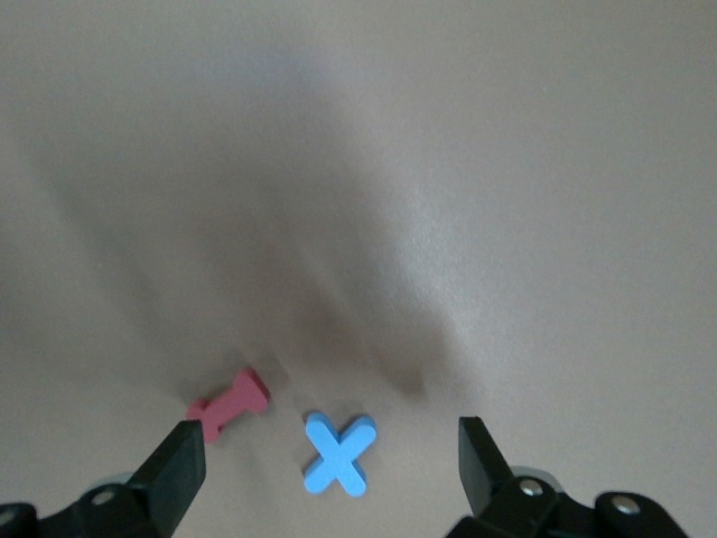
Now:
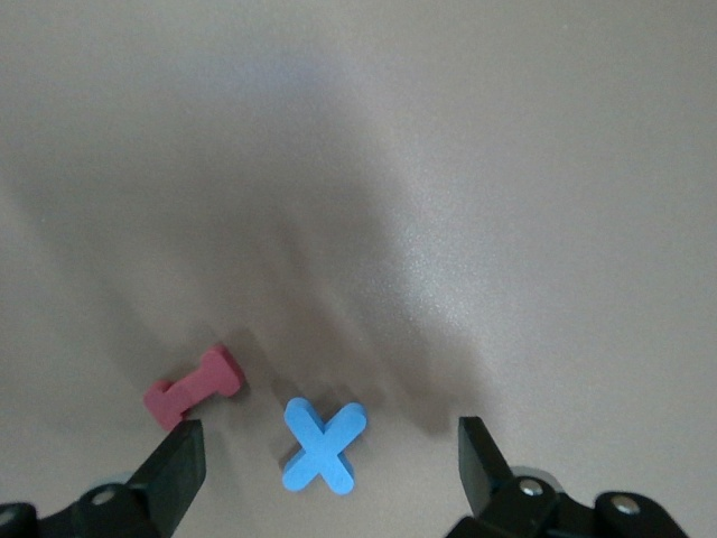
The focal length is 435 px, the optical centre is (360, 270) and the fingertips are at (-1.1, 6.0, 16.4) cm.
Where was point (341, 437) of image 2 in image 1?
[354, 447]
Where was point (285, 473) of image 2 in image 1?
[306, 478]
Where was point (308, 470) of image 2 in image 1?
[326, 475]
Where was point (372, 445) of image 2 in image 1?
[381, 453]
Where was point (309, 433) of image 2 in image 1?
[327, 443]
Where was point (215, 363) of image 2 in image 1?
[245, 383]
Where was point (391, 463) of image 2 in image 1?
[398, 469]
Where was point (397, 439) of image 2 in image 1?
[403, 447]
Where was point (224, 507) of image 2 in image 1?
[255, 508]
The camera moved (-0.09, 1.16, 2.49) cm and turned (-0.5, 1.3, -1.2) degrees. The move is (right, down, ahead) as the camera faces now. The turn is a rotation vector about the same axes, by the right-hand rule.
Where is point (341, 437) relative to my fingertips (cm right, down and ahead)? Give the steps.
In image 1: (354, 447)
Lens distortion: small
Corrected for the turn = (354, 447) rotated by (0.5, -1.3, 1.2) degrees = (341, 442)
Shift in y = 442 − 437 = 5 px, too small to triangulate
Depth by eye ≈ 15.1 cm
Right of the camera = (x − centre x) × depth ÷ focal length = (341 − 360) × 15.1 ÷ 435 = -0.7 cm
Down from the camera = (y − centre y) × depth ÷ focal length = (437 − 270) × 15.1 ÷ 435 = 5.8 cm
Offset = (right, down, depth) − fingertips = (-0.7, 5.8, 15.1) − (-1.1, 6.0, 16.4) = (0.4, -0.2, -1.3) cm
If I closed now, would that point be between the fingertips? yes
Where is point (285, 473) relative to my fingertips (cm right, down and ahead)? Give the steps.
In image 1: (306, 478)
Lens distortion: small
Corrected for the turn = (306, 478) rotated by (0.5, -1.3, 1.2) degrees = (292, 473)
Shift in x = 292 − 285 = 7 px, too small to triangulate
Depth by eye ≈ 15.2 cm
Right of the camera = (x − centre x) × depth ÷ focal length = (285 − 360) × 15.2 ÷ 435 = -2.6 cm
Down from the camera = (y − centre y) × depth ÷ focal length = (473 − 270) × 15.2 ÷ 435 = 7.1 cm
Offset = (right, down, depth) − fingertips = (-2.6, 7.1, 15.2) − (-1.1, 6.0, 16.4) = (-1.5, 1.1, -1.2) cm
If I closed now, would that point be between the fingertips? maybe
